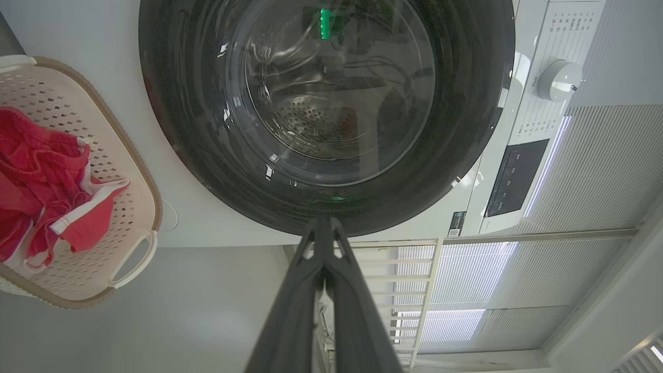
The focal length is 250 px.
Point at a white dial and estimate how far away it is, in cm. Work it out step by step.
Position in the image: (557, 80)
Endpoints: (552, 101), (565, 60)
Size in the image = √((565 - 552)² + (101 - 60)²) = 43 px
Physical size ≈ 5.6 cm
Depth = focal length · physical size / size in the image = 250 · 5.6 / 43 = 32.6 cm
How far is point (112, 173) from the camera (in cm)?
41.5
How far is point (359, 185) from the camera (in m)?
0.471
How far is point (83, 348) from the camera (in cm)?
43.7
